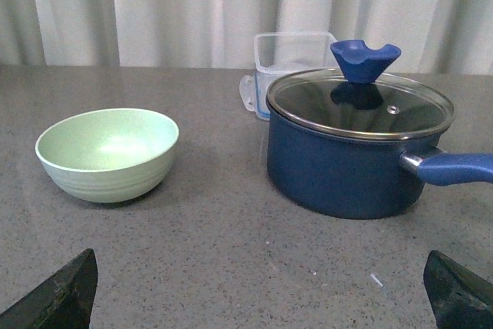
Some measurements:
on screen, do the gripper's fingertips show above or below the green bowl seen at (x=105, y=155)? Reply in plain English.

In the image, the gripper's fingertips are below the green bowl seen at (x=105, y=155).

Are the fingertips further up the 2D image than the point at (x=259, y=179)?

No.

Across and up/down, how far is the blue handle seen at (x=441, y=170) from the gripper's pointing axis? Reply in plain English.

It's 155 mm to the right and 77 mm down in the gripper's frame.

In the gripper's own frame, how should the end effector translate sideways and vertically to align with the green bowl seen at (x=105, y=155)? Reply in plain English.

The in-plane displacement from the gripper axis to the green bowl seen at (x=105, y=155) amounts to 135 mm to the left and 135 mm down.

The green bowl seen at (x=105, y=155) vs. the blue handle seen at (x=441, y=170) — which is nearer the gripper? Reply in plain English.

The answer is the blue handle.

